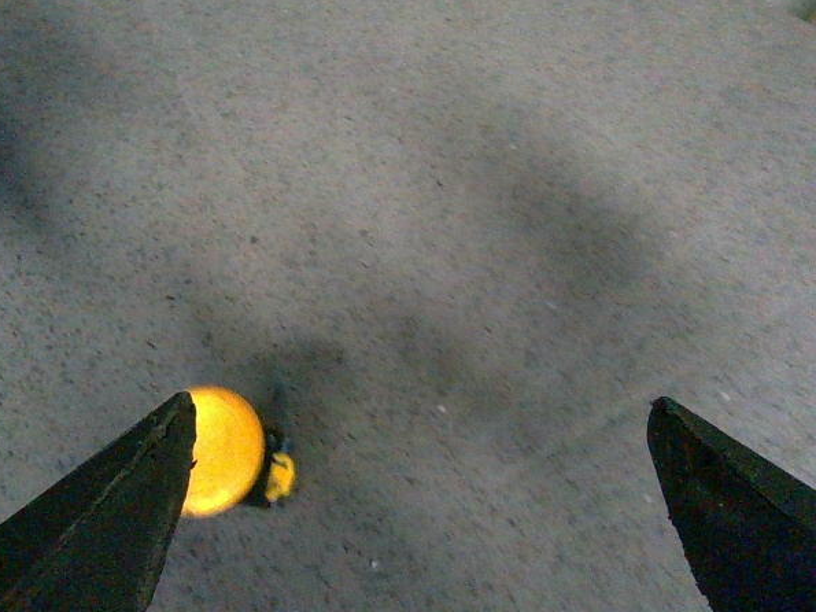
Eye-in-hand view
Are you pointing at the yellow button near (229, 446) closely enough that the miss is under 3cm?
nope
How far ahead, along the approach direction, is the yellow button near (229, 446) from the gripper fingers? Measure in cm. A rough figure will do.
around 5cm
